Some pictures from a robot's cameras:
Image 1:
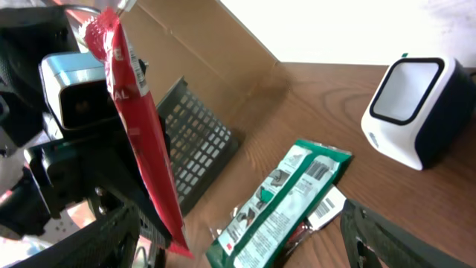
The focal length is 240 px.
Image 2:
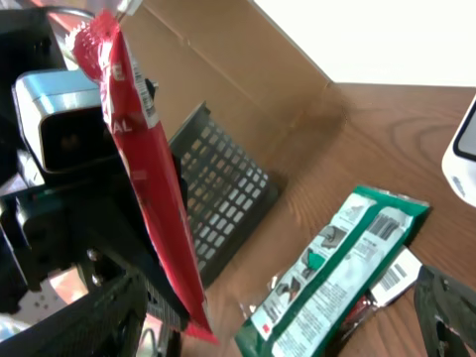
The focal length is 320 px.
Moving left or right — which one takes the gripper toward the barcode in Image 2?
right
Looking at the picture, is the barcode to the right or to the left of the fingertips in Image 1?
right
